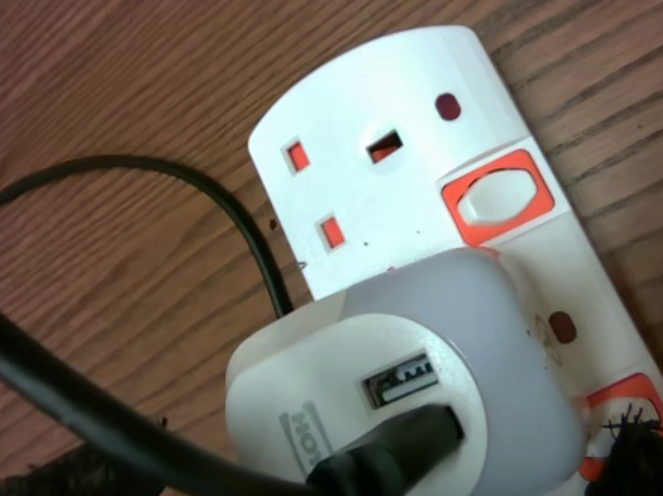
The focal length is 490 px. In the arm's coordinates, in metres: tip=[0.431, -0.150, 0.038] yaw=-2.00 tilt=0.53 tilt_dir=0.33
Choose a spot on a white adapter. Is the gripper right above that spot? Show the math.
White adapter: pixel (409, 382)
Spot straight below the gripper: (453, 383)
Gap right in the image ≈ 0.008 m, after correcting for the viewing angle (in raw pixels, the point is left of the landing spot)
Gap up in the image ≈ 0.017 m
Image right, in the arm's axes = (cos(yaw), sin(yaw)) = (cos(-2.00), sin(-2.00)) = (-0.416, -0.909)
Image up, in the arm's axes = (-sin(yaw), cos(yaw)) = (0.909, -0.416)
Move = gap right × image right + gap up × image up = 0.008 × (-0.416, -0.909) + 0.017 × (0.909, -0.416) = (0.012, -0.014) m
Target = tip + move = (0.431, -0.150) + (0.012, -0.014) = (0.443, -0.164) m
Length of the move = √(0.012² + (-0.014)²) = 0.018 m
Lined up (within 0.02 m)? 0.018 < 0.02, so yes
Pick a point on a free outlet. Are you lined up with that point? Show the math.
Free outlet: pixel (363, 172)
Spot straight below the gripper: (453, 383)
Gap right in the image ≈ -0.017 m
Gap up in the image ≈ 0.057 m
Image right, in the arm's axes = (cos(yaw), sin(yaw)) = (cos(-2.00), sin(-2.00)) = (-0.416, -0.909)
Image up, in the arm's axes = (-sin(yaw), cos(yaw)) = (0.909, -0.416)
Move = gap right × image right + gap up × image up = -0.017 × (-0.416, -0.909) + 0.057 × (0.909, -0.416) = (0.059, -0.008) m
Target = tip + move = (0.431, -0.150) + (0.059, -0.008) = (0.490, -0.158) m
Length of the move = √(0.059² + (-0.008)²) = 0.060 m
Lined up (within 0.02 m)? 0.060 ≥ 0.02, so no
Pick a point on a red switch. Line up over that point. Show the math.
Red switch: pixel (617, 409)
Spot straight below the gripper: (453, 383)
Gap right in the image ≈ 0.041 m
Gap up in the image ≈ 0.006 m, after correcting for the viewing angle (in raw pixels, the point is below the landing spot)
Image right, in the arm's axes = (cos(yaw), sin(yaw)) = (cos(-2.00), sin(-2.00)) = (-0.416, -0.909)
Image up, in the arm's axes = (-sin(yaw), cos(yaw)) = (0.909, -0.416)
Move = gap right × image right + gap up × image up = 0.041 × (-0.416, -0.909) + 0.006 × (0.909, -0.416) = (-0.012, -0.040) m
Target = tip + move = (0.431, -0.150) + (-0.012, -0.040) = (0.419, -0.190) m
Length of the move = √((-0.012)² + (-0.040)²) = 0.042 m
Lined up before the move (within 0.02 m)? 0.042 ≥ 0.02, so no
